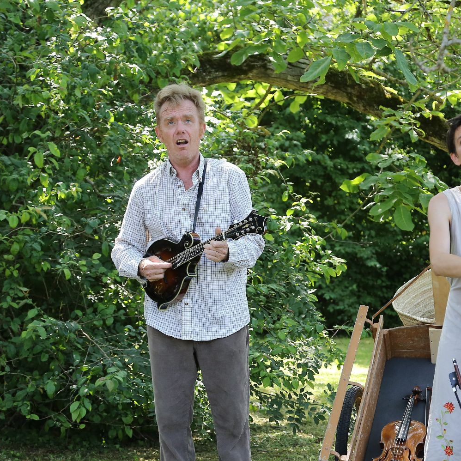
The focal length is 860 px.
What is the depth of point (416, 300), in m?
4.555
